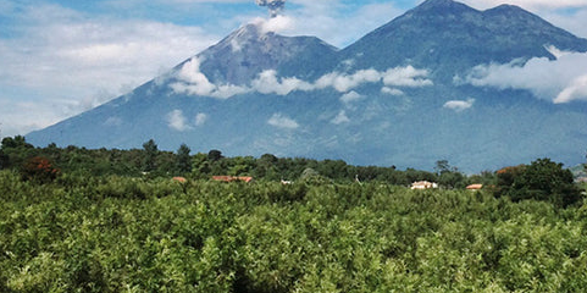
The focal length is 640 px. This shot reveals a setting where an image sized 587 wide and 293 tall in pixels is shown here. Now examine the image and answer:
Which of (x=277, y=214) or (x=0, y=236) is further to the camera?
(x=277, y=214)

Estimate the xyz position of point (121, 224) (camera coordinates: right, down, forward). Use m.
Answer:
(-8.43, 3.85, 34.46)

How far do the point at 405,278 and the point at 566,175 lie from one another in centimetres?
4101

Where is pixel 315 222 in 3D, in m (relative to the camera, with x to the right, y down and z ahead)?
(1.24, 3.85, 32.98)

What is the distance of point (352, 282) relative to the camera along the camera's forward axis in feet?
69.8

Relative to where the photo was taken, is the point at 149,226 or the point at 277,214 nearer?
the point at 149,226

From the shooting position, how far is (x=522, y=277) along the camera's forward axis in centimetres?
2126

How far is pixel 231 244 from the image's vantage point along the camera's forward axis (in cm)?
2459

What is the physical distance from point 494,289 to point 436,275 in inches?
154

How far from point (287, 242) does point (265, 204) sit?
2047 centimetres

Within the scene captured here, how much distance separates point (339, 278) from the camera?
21500 millimetres

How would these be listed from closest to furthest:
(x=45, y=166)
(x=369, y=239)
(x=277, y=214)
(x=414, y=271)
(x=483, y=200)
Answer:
(x=414, y=271) → (x=369, y=239) → (x=277, y=214) → (x=483, y=200) → (x=45, y=166)

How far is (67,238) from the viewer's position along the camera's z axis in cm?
2580

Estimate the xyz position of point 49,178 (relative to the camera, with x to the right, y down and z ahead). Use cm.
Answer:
(-1905, 247, 5530)

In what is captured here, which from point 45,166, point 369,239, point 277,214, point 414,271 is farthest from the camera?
point 45,166

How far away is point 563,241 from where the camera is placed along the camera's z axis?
28.2 meters

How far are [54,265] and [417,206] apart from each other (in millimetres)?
30000

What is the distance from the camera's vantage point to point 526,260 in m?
23.7

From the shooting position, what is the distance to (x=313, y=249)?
86.3 feet

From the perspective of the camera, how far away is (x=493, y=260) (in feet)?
91.9

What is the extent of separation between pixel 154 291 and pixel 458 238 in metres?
15.8

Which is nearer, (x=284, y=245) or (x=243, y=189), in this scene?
(x=284, y=245)

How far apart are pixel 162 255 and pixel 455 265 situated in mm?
10135
